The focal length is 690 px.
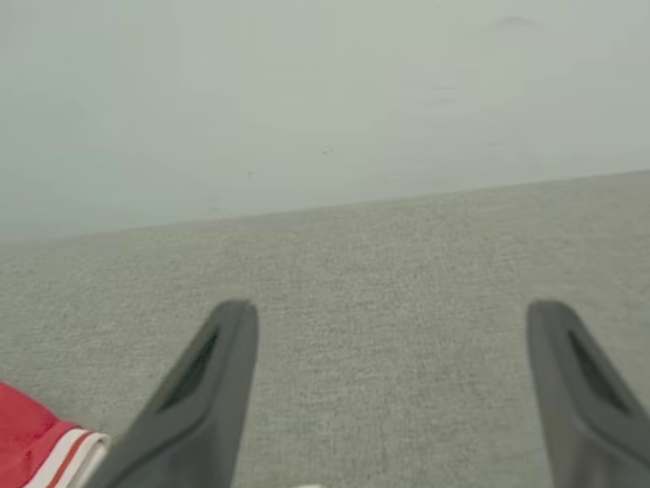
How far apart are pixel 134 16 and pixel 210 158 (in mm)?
125

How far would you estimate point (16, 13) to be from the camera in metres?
0.553

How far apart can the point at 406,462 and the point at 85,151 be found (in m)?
0.464

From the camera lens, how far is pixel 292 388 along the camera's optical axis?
0.891ft

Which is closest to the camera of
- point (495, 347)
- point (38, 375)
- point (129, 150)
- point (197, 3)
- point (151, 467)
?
point (151, 467)

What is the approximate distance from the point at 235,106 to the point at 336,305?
0.305 metres

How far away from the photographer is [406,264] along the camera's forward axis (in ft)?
1.141

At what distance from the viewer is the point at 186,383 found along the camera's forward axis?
0.091 meters

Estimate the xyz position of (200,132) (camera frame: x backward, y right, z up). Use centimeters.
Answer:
(-59.1, -10.3, 9.4)

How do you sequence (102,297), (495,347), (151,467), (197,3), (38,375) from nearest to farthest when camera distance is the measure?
(151,467), (495,347), (38,375), (102,297), (197,3)

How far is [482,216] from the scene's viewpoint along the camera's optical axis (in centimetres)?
39.7

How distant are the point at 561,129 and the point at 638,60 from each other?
0.081 metres

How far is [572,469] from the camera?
83 millimetres

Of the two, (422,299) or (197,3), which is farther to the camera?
(197,3)

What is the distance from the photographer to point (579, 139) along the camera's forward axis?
0.578 meters

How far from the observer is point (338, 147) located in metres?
0.591

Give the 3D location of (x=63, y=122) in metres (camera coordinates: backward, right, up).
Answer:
(-0.591, -0.215, 0.100)

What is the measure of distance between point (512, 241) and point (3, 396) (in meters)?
0.248

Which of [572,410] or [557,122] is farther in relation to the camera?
[557,122]

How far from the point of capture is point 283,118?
0.582 meters

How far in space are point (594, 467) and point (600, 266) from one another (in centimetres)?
26.6

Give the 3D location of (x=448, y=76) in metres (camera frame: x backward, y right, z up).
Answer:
(-0.560, 0.102, 0.137)

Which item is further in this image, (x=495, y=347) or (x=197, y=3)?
(x=197, y=3)
